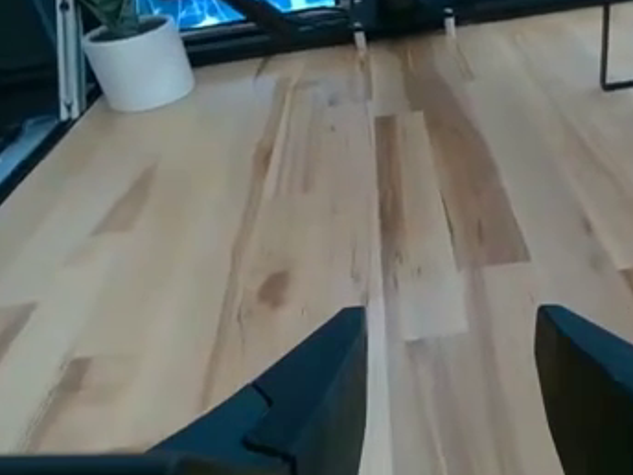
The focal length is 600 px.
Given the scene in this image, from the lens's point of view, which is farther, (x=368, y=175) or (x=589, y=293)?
(x=368, y=175)

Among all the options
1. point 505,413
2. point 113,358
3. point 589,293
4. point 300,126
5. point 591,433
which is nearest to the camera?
point 591,433

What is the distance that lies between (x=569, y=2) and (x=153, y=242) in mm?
552

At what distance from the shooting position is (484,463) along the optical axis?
23.9cm

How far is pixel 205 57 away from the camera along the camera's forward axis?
2.434 feet

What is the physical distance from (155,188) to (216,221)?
3.44 inches

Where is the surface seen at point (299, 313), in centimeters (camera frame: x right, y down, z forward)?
(-0.8, 4.3, 34.0)

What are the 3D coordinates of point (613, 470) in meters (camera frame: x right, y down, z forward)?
(0.038, 0.030, 0.072)

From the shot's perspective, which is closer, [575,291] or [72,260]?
[575,291]

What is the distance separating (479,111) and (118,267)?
31.0cm

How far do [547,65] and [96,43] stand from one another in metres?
0.458

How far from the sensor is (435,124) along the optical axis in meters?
0.497

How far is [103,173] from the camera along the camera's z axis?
1.783ft

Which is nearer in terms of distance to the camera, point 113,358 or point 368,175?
point 113,358

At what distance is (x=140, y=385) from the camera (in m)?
0.323

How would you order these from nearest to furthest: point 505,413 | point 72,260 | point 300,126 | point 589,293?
point 505,413, point 589,293, point 72,260, point 300,126

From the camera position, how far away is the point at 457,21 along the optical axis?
0.692 m

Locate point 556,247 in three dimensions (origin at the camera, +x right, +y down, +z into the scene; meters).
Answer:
(0.142, 0.006, 0.336)

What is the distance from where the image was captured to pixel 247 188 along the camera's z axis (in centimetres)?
47.0

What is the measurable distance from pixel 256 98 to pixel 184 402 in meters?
0.387

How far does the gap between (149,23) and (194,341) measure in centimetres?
44.5

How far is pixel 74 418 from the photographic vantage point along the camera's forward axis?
0.315m

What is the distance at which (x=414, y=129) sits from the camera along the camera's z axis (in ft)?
1.623
